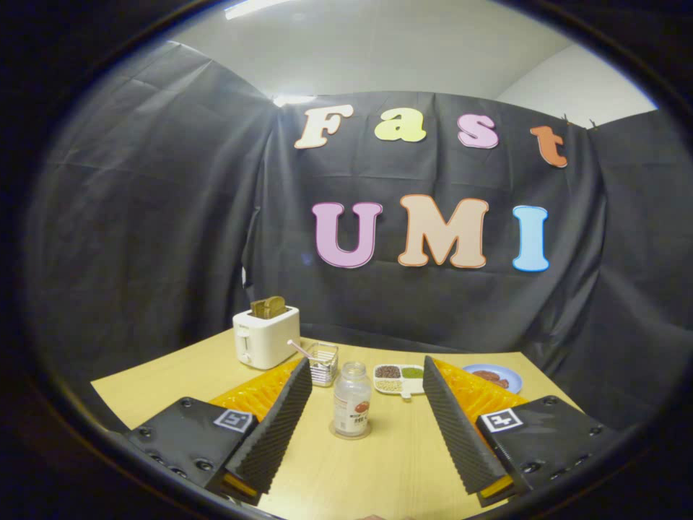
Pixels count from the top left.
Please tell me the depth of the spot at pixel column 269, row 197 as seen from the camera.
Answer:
Approximately 110.0 centimeters
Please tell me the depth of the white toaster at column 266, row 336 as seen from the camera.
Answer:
Approximately 56.0 centimeters
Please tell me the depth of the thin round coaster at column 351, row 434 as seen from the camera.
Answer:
Approximately 31.1 centimeters
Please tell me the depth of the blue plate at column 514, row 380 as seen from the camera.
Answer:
Approximately 42.1 centimeters
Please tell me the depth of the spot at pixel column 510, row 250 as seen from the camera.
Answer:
Approximately 72.0 centimeters
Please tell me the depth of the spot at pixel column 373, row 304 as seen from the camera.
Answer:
Approximately 91.3 centimeters
